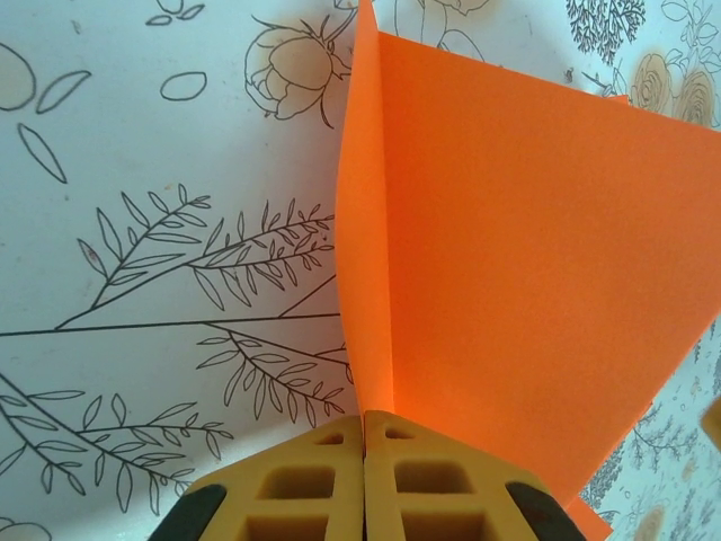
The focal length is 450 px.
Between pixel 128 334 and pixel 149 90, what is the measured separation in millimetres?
42

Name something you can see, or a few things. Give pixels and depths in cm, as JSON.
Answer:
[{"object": "paper", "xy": [363, 224], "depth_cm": 9.9}]

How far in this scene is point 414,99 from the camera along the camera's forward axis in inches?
3.83

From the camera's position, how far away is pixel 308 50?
0.286ft

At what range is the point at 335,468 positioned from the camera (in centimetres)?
7.0

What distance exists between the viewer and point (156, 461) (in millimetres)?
87

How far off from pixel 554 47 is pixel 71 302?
0.452 ft

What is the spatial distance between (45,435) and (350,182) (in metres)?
0.074

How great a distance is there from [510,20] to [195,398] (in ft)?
0.394

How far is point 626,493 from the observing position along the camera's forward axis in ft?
0.759

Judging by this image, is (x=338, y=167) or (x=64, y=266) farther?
(x=338, y=167)

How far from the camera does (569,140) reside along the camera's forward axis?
0.102 metres

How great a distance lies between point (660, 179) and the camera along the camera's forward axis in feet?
0.345

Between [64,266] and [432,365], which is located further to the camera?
[432,365]

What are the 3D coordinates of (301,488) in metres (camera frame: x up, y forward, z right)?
(-0.036, 0.073, -0.009)

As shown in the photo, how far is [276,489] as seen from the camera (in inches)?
2.81

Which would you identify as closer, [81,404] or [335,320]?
[81,404]

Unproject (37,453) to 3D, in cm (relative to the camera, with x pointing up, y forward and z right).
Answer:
(-3.1, 7.5, -5.5)
